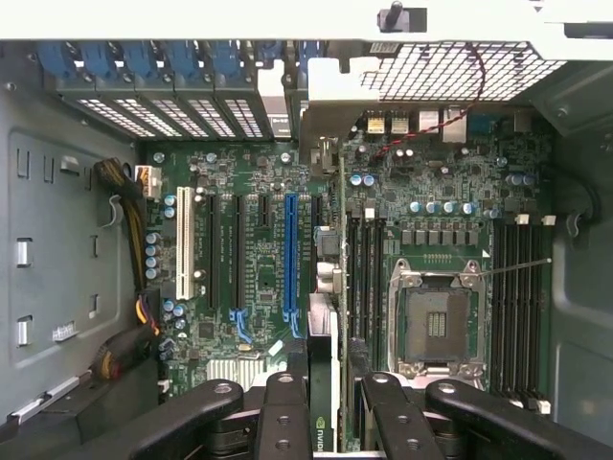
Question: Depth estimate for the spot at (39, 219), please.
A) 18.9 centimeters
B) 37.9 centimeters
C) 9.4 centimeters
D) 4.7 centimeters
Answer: A

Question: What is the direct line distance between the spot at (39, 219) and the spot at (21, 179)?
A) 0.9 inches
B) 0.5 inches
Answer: A

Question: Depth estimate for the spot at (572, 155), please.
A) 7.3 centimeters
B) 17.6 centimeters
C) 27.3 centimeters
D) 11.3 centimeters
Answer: C

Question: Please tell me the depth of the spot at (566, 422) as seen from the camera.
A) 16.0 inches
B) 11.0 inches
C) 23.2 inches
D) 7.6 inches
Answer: B

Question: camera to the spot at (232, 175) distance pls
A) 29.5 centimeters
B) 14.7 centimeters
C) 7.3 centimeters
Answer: A

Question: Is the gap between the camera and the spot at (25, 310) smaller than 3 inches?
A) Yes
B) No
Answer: B

